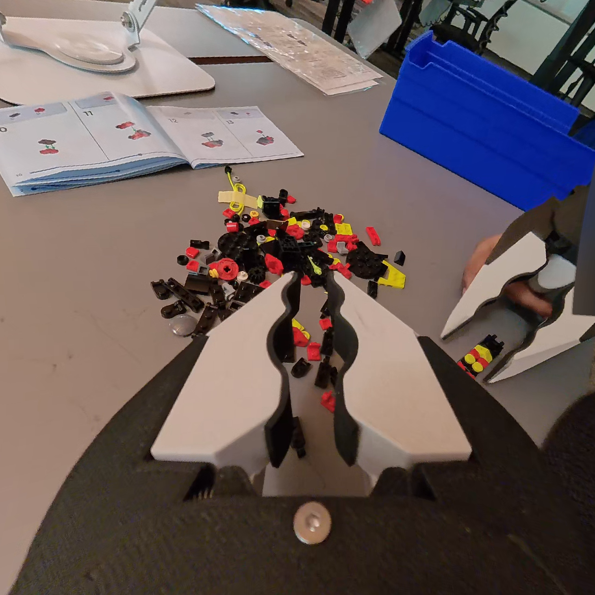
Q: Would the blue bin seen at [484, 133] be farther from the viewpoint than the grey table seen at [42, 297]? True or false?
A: True
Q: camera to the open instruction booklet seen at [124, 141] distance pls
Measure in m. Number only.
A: 0.281
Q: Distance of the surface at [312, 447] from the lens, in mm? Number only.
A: 182
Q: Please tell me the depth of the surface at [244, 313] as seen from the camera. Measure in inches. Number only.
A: 4.2
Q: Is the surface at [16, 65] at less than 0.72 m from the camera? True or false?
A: True
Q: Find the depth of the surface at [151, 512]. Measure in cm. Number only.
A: 5.6
